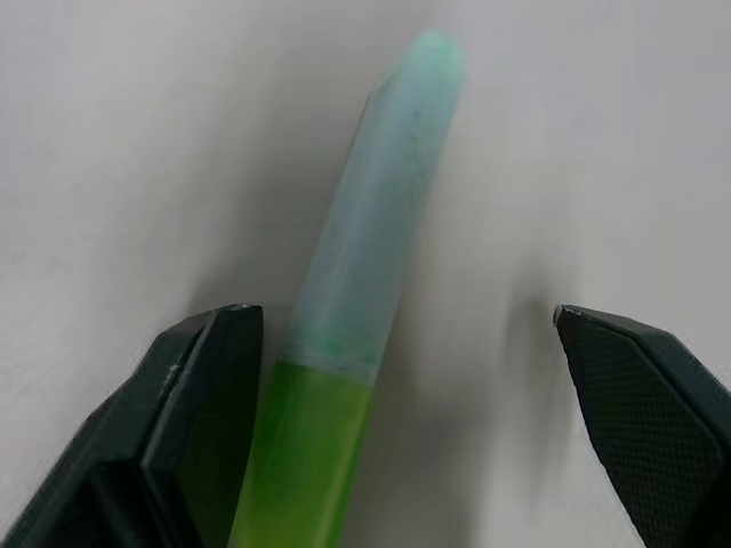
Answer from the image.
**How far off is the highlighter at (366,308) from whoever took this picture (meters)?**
About 0.085 m.

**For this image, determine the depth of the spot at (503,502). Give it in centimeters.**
About 9.8 cm.

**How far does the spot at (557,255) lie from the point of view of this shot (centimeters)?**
About 11.5 cm.

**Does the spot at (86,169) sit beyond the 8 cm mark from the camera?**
Yes.

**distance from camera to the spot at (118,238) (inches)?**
About 3.8 in.

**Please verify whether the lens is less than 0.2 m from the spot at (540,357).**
Yes.

